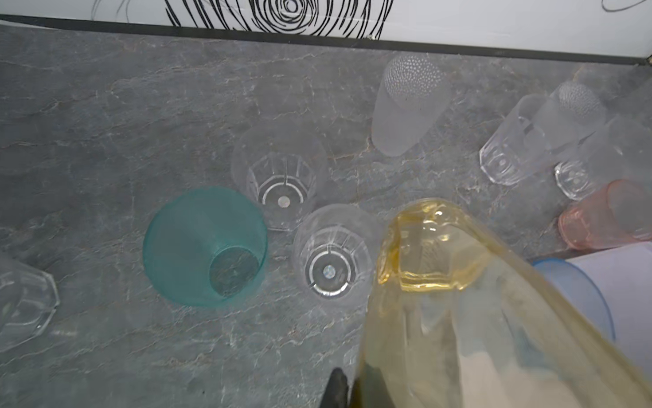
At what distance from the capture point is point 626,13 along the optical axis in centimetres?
47.8

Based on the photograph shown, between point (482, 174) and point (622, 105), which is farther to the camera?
point (622, 105)

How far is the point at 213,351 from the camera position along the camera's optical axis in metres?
0.294

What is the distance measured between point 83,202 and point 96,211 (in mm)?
16

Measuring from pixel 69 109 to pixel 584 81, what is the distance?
2.529 feet

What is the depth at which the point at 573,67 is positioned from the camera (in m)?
0.505

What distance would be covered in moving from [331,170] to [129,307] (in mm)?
244

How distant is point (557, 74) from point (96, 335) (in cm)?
73.0

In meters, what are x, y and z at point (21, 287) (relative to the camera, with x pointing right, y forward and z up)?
(-0.236, 0.259, -0.061)

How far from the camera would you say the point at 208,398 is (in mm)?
280

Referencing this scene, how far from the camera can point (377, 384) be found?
0.081m

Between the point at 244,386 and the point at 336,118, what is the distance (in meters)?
0.306

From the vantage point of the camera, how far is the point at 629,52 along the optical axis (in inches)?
21.69

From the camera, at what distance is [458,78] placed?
1.502ft

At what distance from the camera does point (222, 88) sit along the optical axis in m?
0.399

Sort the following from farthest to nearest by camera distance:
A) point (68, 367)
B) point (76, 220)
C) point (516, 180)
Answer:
point (516, 180) > point (76, 220) > point (68, 367)

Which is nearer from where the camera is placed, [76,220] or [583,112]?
[76,220]

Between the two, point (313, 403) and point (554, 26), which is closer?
point (313, 403)

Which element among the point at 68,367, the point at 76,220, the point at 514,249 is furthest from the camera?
the point at 514,249

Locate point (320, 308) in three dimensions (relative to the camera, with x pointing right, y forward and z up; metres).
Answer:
(-0.004, 0.317, -0.105)

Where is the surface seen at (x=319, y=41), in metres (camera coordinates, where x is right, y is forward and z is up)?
(-0.006, 0.461, 0.230)

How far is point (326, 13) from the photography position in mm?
456

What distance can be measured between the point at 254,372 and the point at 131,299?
0.440 feet
